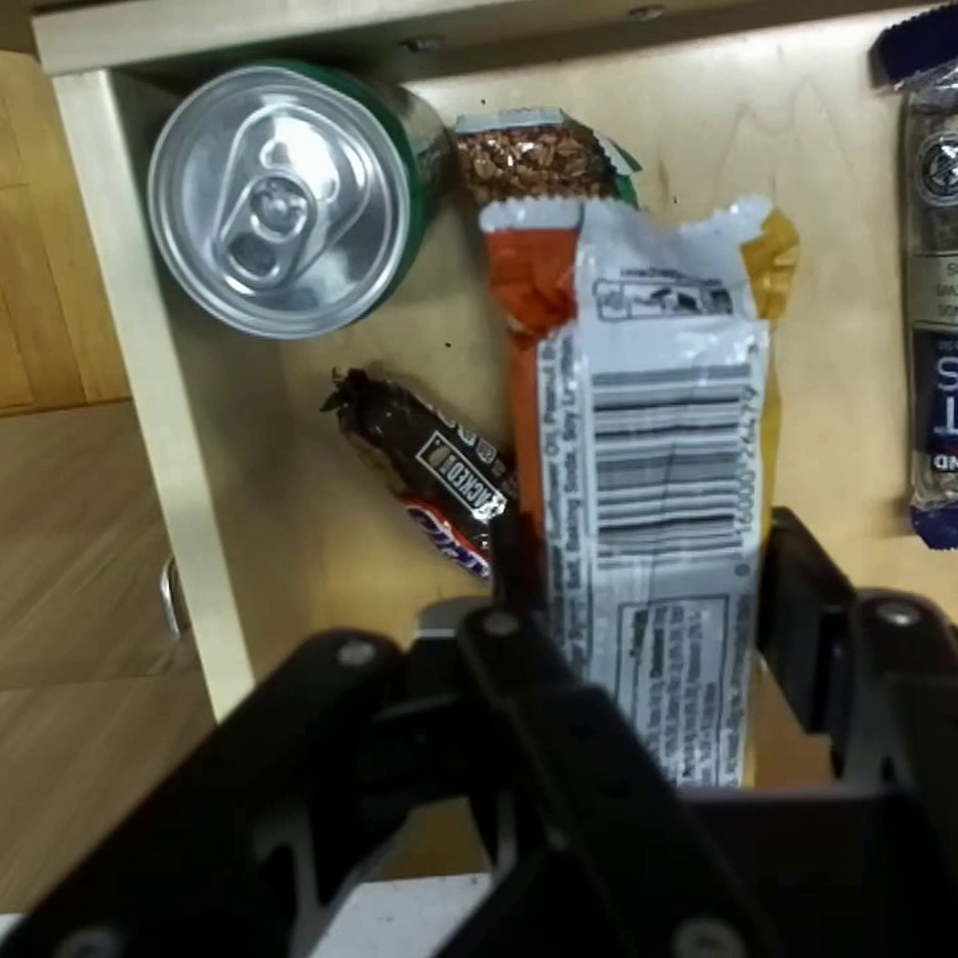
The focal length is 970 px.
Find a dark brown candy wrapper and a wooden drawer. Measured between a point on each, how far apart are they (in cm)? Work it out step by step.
Dark brown candy wrapper: pixel (442, 467), depth ≈ 29.7 cm
Wooden drawer: pixel (732, 95), depth ≈ 28.4 cm
Gap in the image plane ≈ 13.8 cm
Depth gap = 29.7 - 28.4 = 1.3 cm
Total distance = √(gap in the image plane² + depth gap²) = √(13.8² + 1.3²) = 13.9 cm
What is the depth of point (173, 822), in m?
0.090
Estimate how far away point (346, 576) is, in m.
0.341
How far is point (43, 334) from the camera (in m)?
1.042
